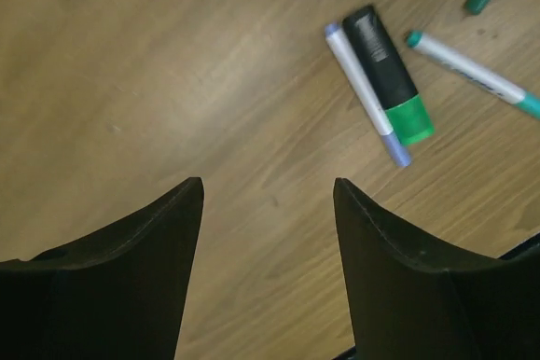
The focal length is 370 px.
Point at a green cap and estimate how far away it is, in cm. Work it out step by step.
Position in the image: (409, 119)
Edge pixels: (402, 103), (419, 140)
Apparent size = √((419 − 402)² + (140 − 103)²) = 41 px
Physical size ≈ 3.1 cm
Distance = focal length × physical size ÷ apparent size = 370 × 3.1 ÷ 41 = 28.0 cm
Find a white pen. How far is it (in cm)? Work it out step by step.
Position in the image: (338, 40)
Edge pixels: (329, 25), (404, 166)
Apparent size = √((404 − 329)² + (166 − 25)²) = 160 px
Physical size ≈ 12.3 cm
Distance = focal length × physical size ÷ apparent size = 370 × 12.3 ÷ 160 = 28.4 cm
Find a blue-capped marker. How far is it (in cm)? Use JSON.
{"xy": [426, 45], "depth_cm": 25.9}
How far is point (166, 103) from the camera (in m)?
0.304
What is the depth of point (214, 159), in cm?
31.3
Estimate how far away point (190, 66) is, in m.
0.292
